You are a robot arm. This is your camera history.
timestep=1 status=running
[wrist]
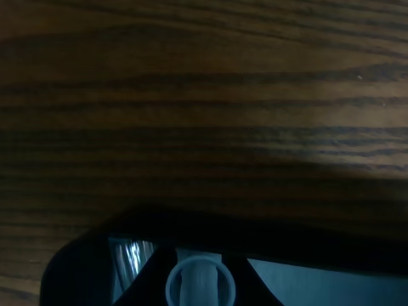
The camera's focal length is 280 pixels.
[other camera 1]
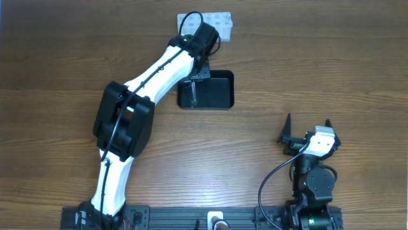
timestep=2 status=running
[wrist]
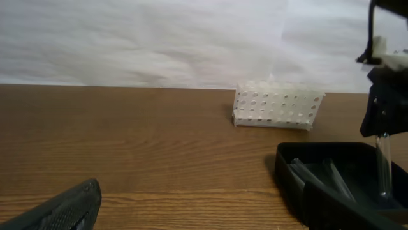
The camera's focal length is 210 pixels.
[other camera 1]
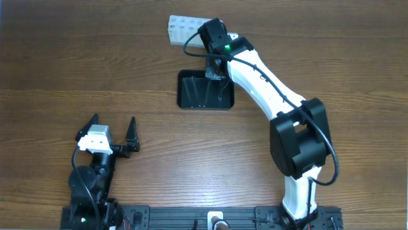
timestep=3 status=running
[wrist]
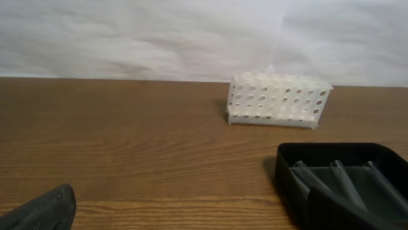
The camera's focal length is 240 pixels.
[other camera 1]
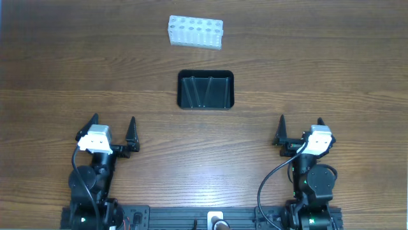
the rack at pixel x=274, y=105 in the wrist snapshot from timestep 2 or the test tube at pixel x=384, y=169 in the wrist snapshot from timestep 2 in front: the test tube
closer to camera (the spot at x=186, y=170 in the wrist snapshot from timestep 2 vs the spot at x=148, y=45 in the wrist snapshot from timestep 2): the spot at x=186, y=170 in the wrist snapshot from timestep 2
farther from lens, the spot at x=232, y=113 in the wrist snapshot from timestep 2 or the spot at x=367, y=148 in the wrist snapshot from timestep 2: the spot at x=232, y=113 in the wrist snapshot from timestep 2
